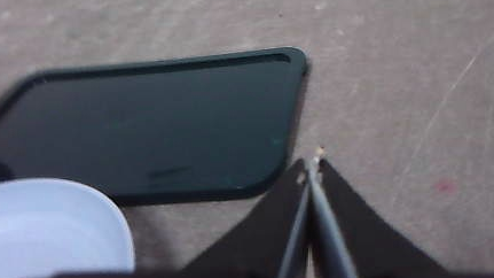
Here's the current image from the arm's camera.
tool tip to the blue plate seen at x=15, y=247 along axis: 14.3 cm
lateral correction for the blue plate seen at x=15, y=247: left by 17.4 cm
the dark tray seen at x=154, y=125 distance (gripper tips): 27.8 cm
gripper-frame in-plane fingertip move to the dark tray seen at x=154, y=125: left by 11.4 cm, down by 10.0 cm
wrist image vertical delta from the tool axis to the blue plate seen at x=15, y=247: down by 13.4 cm
